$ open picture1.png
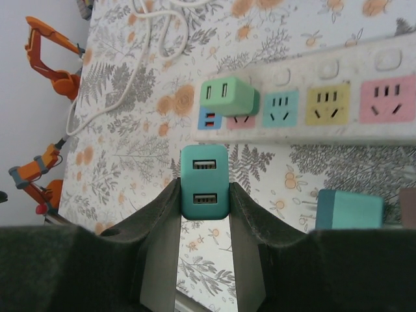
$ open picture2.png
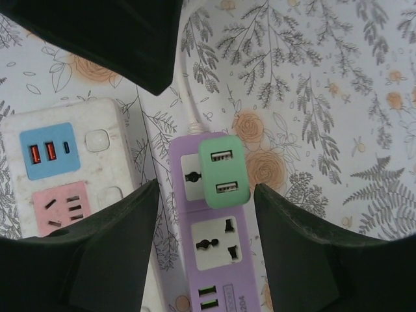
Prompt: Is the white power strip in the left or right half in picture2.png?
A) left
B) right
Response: A) left

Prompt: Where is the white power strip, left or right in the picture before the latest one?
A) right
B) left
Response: A) right

